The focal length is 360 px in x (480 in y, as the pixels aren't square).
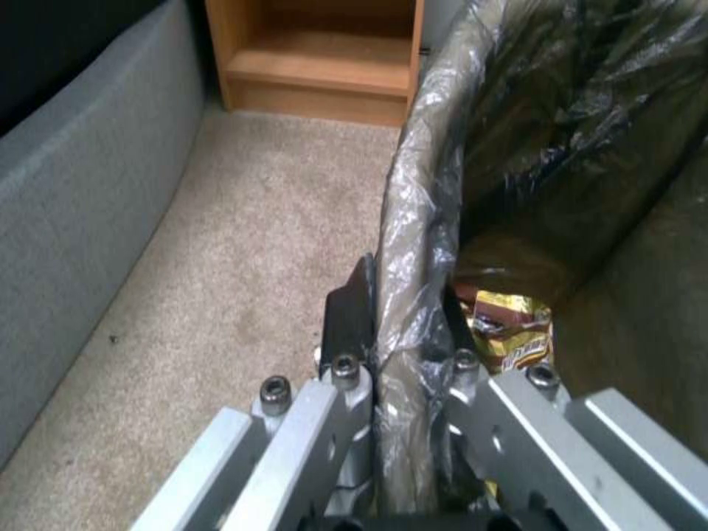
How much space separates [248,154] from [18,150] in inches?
14.51

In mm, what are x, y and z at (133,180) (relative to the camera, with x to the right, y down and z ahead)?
(-308, -92, 505)

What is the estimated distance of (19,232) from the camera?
0.349 m

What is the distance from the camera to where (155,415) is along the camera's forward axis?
16.02 inches

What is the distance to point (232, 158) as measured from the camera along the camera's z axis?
681 millimetres

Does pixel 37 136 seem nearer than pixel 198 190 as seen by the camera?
Yes

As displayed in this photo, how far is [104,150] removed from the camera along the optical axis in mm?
446

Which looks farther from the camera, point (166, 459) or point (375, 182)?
point (375, 182)

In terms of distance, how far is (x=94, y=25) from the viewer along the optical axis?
441mm

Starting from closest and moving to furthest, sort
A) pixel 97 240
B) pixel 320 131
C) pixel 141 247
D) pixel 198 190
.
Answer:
1. pixel 97 240
2. pixel 141 247
3. pixel 198 190
4. pixel 320 131

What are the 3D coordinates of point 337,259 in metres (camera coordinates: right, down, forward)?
(-0.023, -0.008, 0.543)

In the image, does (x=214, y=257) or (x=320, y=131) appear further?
(x=320, y=131)

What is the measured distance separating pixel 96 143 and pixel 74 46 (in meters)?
0.084

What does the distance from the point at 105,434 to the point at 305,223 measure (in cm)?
33.5

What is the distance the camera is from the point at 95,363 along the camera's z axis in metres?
0.439

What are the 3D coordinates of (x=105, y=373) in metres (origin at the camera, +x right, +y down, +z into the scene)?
(-0.299, 0.096, 0.433)

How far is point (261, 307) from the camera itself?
49.4 centimetres

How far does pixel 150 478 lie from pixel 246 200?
0.353 m

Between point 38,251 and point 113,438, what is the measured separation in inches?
6.54

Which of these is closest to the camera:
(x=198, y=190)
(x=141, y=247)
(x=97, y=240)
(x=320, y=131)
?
(x=97, y=240)

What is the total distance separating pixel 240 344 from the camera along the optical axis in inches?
18.18

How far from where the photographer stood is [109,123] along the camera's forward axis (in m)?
0.450

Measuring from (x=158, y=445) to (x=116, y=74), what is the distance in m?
0.352
